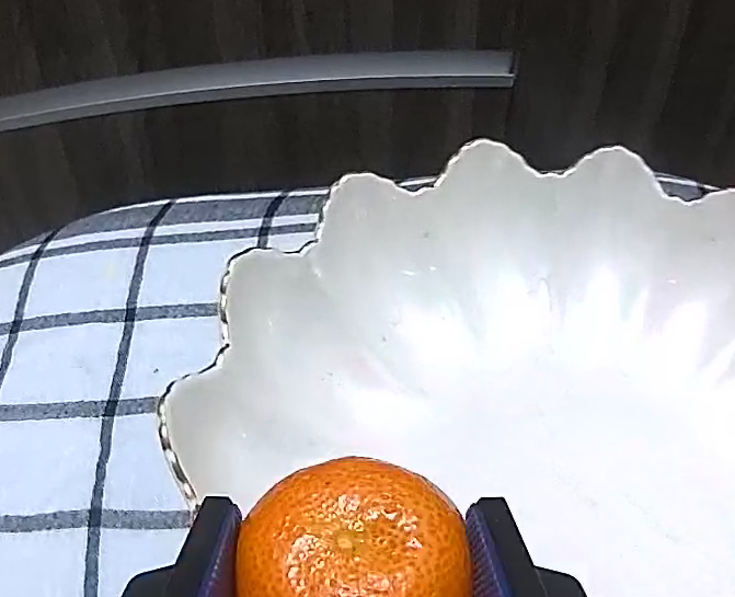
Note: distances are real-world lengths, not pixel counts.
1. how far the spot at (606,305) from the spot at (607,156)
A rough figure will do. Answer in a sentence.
From the spot at (606,305) to the spot at (607,156) it is 3 inches.
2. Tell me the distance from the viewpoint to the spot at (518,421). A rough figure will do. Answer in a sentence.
The spot at (518,421) has a depth from the camera of 10 inches.
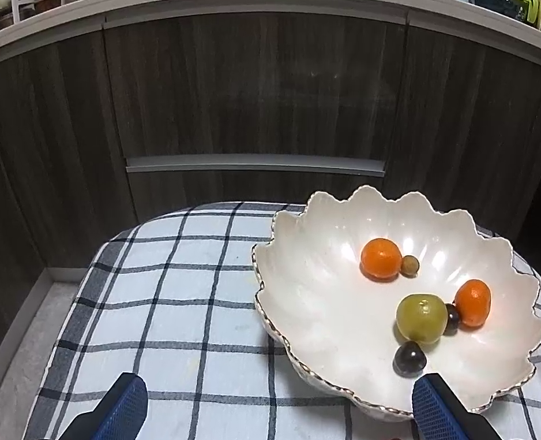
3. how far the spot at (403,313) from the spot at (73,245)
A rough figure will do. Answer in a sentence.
From the spot at (403,313) to the spot at (73,245) it is 37 inches.
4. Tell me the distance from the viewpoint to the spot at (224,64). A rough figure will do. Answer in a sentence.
The spot at (224,64) has a depth from the camera of 25 inches.
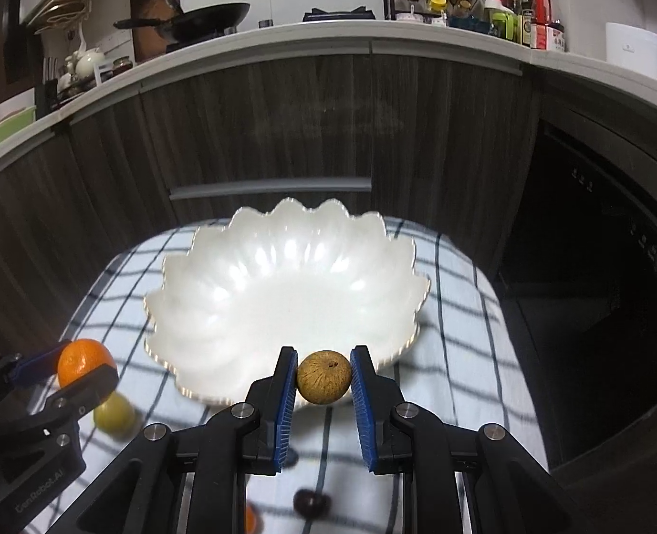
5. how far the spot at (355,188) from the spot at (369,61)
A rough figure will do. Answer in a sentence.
From the spot at (355,188) to the spot at (369,61) it is 13 inches.
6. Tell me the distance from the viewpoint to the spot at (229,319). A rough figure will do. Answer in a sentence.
The spot at (229,319) has a depth from the camera of 13 inches.
